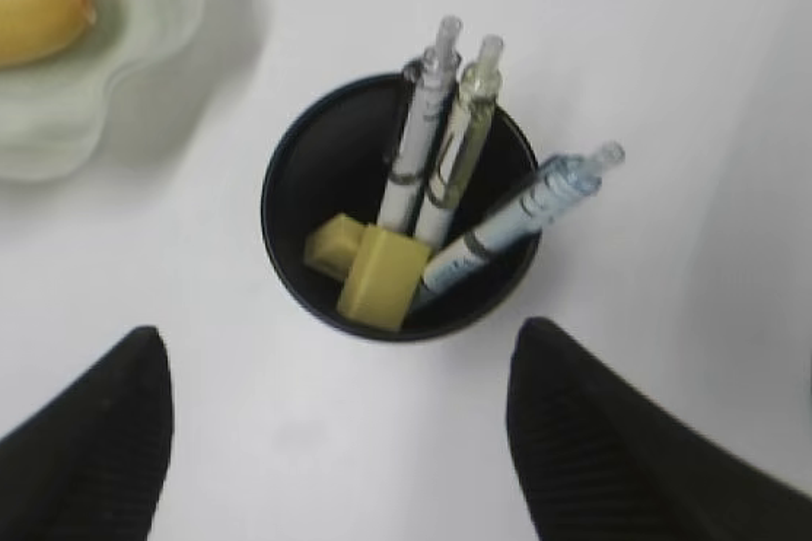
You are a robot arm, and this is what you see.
Input: How far is it from the fingertips to the holder at <317, 168> (centimetres)? Format: JSON
Output: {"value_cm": 13.3}
